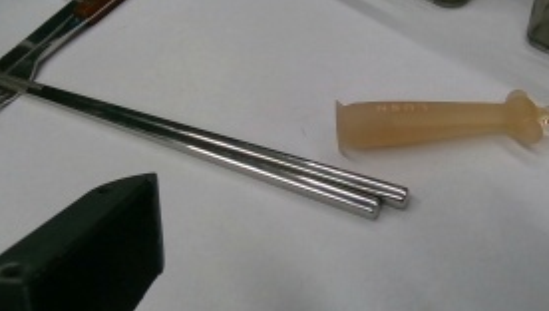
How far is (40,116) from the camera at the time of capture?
237mm

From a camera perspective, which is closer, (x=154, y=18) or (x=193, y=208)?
(x=193, y=208)

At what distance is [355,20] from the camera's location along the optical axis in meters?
0.23

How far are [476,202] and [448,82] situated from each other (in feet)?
0.21

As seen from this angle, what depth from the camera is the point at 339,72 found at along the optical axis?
0.686 ft

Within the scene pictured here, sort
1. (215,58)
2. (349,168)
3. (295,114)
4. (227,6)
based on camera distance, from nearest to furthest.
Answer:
1. (349,168)
2. (295,114)
3. (215,58)
4. (227,6)

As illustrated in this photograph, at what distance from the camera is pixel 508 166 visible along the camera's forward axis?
6.13 inches

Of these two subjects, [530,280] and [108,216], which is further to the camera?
[530,280]

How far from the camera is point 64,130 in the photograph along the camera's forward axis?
22.5 cm

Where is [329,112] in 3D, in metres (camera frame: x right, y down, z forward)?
(0.025, -0.019, 0.194)

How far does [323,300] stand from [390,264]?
0.085 ft

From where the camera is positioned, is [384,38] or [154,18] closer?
[384,38]

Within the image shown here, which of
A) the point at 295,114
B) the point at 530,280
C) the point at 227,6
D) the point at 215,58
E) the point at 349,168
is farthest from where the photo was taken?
the point at 227,6

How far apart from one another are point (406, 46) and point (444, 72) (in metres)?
0.03

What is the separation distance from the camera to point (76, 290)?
66mm

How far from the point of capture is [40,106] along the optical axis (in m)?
0.24

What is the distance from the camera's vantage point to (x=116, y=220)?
0.07 metres

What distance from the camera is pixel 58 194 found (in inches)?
7.82

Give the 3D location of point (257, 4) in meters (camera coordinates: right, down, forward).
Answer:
(-0.009, -0.091, 0.263)

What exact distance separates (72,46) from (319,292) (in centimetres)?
22.0

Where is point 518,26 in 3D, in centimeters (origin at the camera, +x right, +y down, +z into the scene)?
(12.2, -6.4, 20.2)

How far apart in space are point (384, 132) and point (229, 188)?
0.07 m

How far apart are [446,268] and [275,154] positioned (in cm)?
8.2
